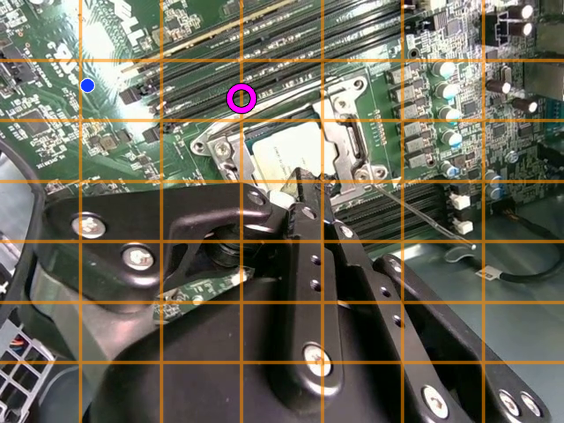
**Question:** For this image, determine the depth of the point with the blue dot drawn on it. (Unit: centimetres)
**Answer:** 17.7 centimetres

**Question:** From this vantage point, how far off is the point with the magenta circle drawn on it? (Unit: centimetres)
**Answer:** 18.5 centimetres

